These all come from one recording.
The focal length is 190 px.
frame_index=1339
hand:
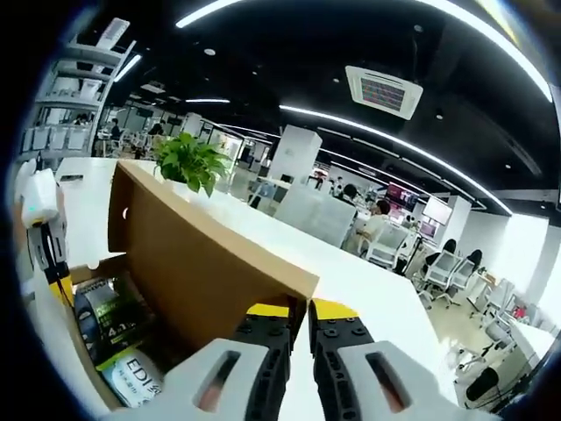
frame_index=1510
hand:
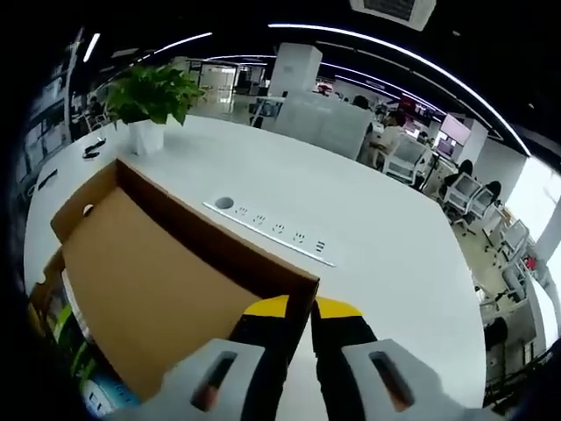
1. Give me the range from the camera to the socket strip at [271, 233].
Somewhere near 1.1 ft.
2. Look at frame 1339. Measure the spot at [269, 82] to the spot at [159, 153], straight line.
The distance is about 11.0 ft.
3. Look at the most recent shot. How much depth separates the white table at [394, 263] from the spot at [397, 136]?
Just about 5.0 ft.
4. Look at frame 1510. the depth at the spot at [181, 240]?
That's 0.5 ft.
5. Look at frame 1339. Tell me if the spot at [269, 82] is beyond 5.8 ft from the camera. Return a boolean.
true
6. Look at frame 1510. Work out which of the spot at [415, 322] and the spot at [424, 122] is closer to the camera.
It's the spot at [415, 322].
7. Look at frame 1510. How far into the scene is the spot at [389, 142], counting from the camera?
About 6.6 ft from the camera.
